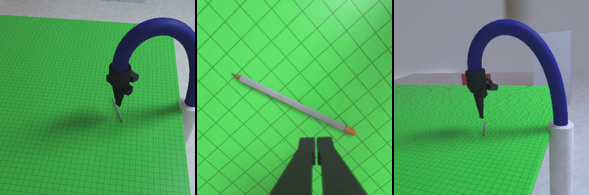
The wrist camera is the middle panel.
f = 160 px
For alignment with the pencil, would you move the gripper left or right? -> left
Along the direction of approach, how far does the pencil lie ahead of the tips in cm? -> 5.0 centimetres
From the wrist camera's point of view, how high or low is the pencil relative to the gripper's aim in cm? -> 1.4 centimetres up
